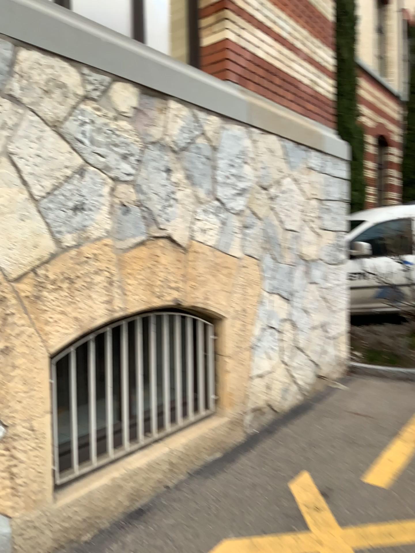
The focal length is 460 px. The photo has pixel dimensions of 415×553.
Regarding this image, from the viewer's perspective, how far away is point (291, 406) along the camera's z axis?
368cm

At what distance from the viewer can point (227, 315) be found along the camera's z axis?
2.99 meters

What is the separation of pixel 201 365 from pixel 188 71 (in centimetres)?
188

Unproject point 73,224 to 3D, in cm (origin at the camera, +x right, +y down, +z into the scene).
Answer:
(-60, -21, 208)

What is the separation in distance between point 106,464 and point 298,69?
3348mm

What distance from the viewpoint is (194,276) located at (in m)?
2.72

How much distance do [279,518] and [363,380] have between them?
97.8 inches

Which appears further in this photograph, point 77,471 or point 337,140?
point 337,140

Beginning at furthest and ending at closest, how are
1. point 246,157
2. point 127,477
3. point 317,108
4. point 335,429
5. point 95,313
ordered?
1. point 317,108
2. point 335,429
3. point 246,157
4. point 127,477
5. point 95,313

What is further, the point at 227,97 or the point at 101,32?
the point at 227,97

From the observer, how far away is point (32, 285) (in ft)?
6.35

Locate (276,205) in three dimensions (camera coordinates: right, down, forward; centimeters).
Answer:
(53, -49, 344)

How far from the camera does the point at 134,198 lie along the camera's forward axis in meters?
2.36

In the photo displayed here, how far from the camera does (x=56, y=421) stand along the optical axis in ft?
6.77

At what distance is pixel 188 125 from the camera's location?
2.68 meters

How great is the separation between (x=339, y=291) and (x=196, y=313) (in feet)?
6.55

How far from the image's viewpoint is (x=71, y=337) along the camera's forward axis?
2074 mm

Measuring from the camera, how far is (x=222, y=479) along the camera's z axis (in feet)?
8.93

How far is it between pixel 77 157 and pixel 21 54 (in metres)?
0.46

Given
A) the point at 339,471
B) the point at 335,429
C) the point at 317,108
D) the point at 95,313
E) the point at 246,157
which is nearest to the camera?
the point at 95,313

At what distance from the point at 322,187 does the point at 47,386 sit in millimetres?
2947

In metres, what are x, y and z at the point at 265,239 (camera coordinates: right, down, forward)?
(0.43, -0.22, 3.36)

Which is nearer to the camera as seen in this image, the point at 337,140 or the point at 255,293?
the point at 255,293
